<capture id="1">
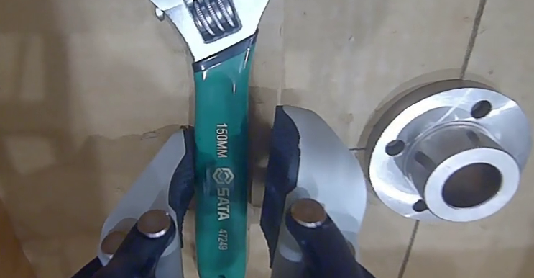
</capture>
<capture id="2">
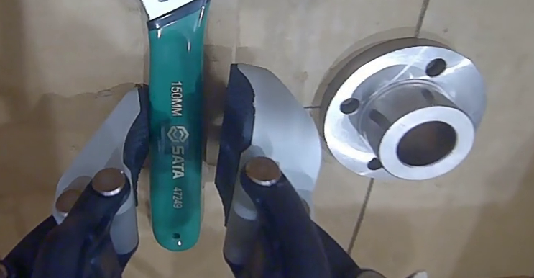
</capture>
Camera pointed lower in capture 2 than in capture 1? yes
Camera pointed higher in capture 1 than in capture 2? yes
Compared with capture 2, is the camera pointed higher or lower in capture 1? higher
